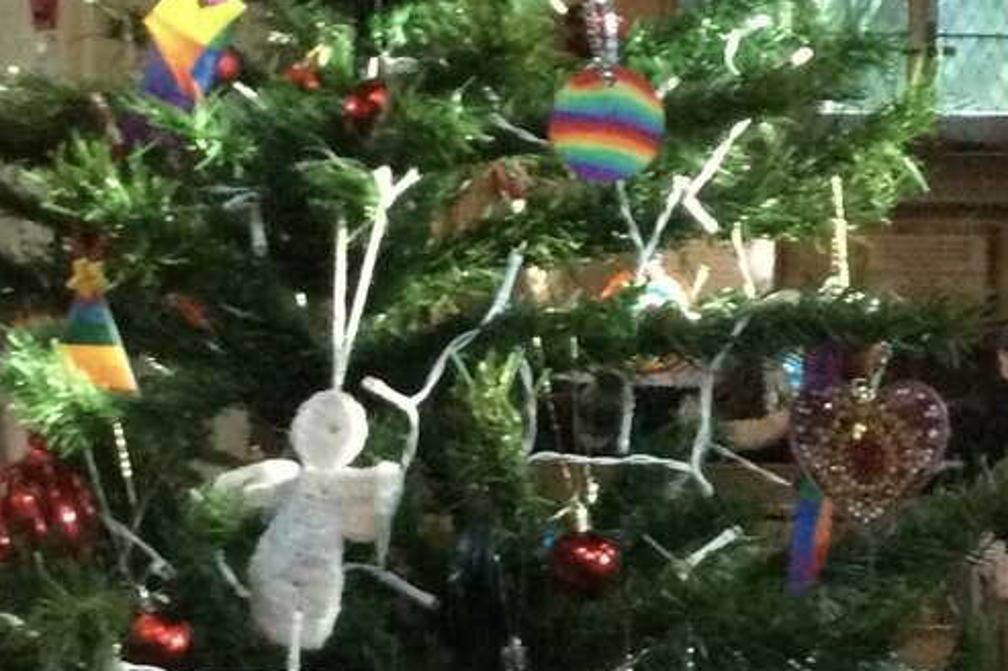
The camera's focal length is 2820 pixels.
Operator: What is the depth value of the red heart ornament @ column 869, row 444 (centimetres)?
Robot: 149cm
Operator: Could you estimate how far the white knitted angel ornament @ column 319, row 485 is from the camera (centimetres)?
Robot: 137cm
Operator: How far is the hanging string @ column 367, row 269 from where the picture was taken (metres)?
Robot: 1.41m
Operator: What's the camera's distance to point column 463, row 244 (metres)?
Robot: 1.52m
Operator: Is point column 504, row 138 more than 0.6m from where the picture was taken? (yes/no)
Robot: yes
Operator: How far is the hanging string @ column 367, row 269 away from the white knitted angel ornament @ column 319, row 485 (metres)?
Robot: 0.11m
